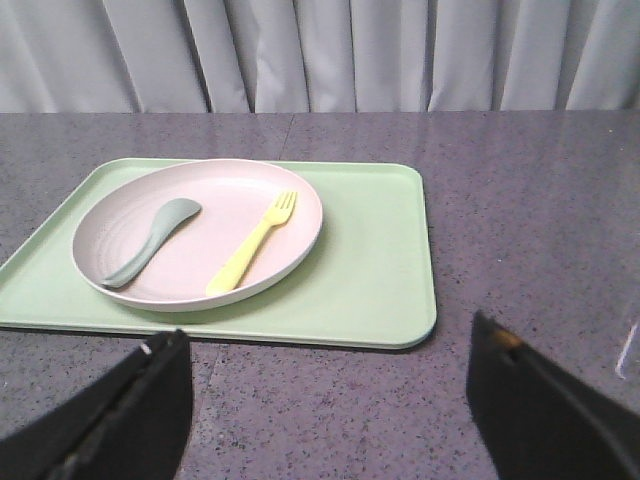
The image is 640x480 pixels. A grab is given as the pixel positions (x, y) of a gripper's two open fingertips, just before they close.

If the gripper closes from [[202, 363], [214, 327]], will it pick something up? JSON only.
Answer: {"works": false, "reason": "off_balance"}

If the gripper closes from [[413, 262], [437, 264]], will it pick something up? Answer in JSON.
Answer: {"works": true}

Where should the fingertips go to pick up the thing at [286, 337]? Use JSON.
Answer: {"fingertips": [[411, 246], [435, 248]]}

